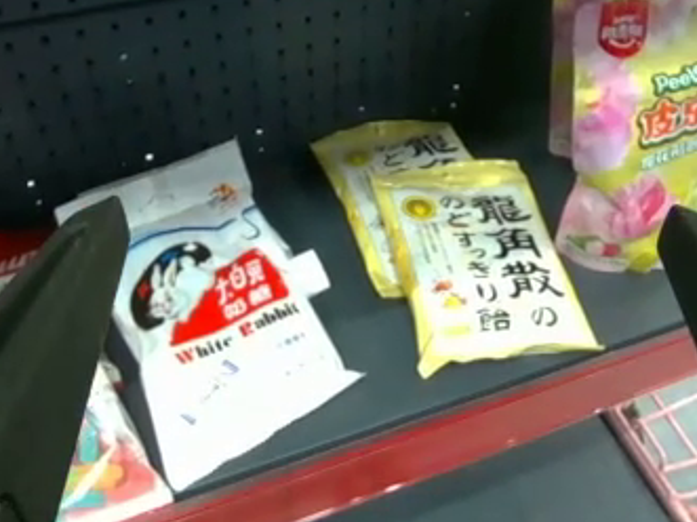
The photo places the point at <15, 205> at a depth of 56 cm.
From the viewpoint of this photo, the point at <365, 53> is 58 cm away.
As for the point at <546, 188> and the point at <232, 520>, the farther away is the point at <546, 188>.
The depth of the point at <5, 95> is 49 cm.
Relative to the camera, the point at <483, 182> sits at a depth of 57 cm.
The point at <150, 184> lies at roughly 50 cm from the camera.
